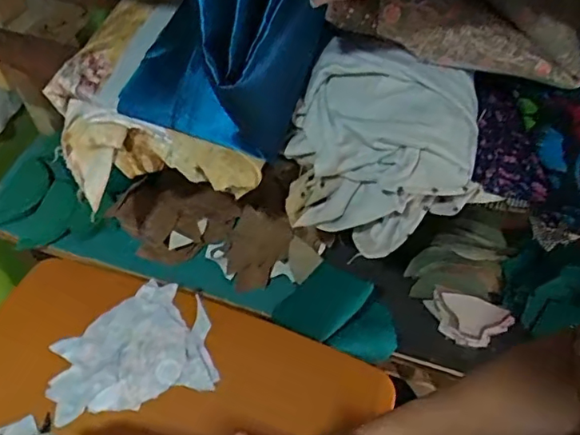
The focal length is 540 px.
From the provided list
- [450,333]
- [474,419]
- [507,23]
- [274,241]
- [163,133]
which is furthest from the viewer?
[274,241]

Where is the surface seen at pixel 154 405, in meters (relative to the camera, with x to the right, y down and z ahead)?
(-0.146, 0.202, 0.584)

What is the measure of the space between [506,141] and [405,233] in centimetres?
13.8

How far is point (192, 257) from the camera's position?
798 millimetres

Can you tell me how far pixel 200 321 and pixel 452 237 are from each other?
364 mm

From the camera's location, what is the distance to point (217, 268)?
786mm

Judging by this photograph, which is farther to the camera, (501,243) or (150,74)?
(501,243)

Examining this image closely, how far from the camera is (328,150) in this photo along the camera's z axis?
0.545 meters

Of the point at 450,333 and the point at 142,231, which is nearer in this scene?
the point at 450,333

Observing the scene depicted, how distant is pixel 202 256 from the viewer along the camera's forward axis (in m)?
0.808

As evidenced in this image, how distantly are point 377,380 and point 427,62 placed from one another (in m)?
0.345

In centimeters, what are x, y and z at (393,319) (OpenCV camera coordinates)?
(14.5, 14.3, 75.9)

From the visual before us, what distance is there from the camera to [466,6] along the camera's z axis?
48.9 centimetres

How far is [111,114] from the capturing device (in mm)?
571

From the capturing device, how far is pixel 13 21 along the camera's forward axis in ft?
2.425

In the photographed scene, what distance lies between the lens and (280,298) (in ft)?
2.504

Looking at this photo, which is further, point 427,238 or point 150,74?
point 427,238

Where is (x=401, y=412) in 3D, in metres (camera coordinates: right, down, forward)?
(0.073, 0.127, 0.353)

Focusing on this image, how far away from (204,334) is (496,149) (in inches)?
14.95

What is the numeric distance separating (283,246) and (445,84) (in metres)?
0.350

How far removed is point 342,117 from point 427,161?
0.092 metres

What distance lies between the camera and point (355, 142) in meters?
0.525

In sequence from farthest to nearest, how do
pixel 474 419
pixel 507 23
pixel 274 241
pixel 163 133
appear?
pixel 274 241 → pixel 163 133 → pixel 507 23 → pixel 474 419
